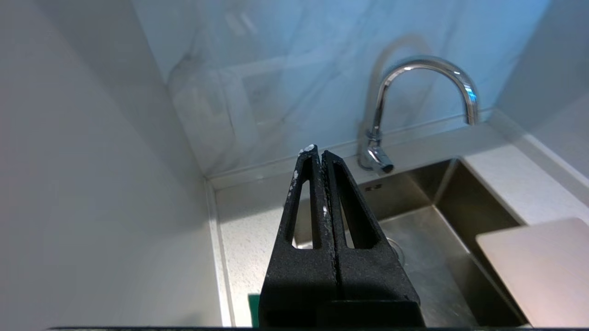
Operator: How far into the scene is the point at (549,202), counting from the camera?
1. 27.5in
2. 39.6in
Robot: 1. 27.5in
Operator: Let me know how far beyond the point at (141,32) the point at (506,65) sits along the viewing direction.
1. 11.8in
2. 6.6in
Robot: 1. 11.8in
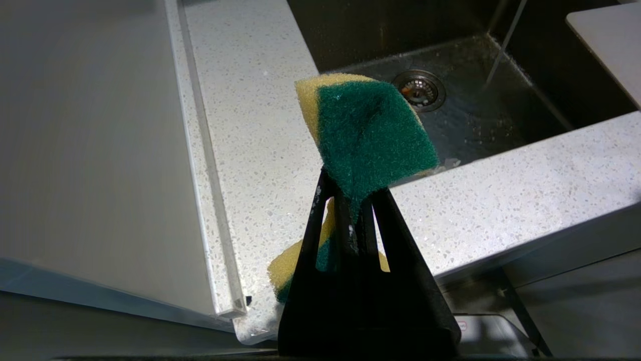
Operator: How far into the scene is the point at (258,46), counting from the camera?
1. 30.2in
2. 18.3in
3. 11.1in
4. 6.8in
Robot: 2. 18.3in
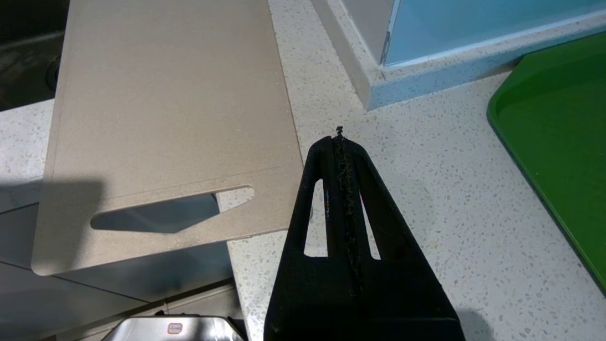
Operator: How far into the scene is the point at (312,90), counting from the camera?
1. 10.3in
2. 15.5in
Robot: 2. 15.5in
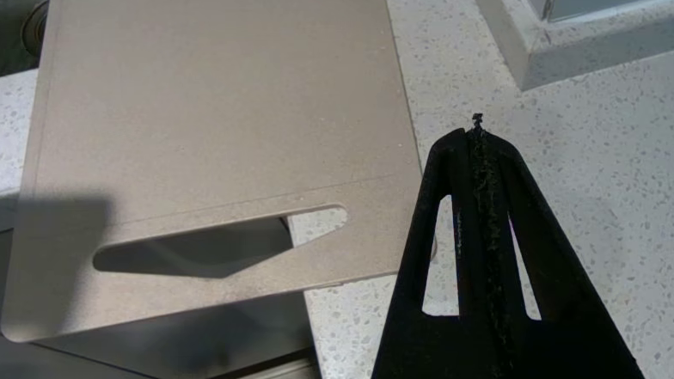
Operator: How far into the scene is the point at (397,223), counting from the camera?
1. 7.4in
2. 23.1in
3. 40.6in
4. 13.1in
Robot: 4. 13.1in
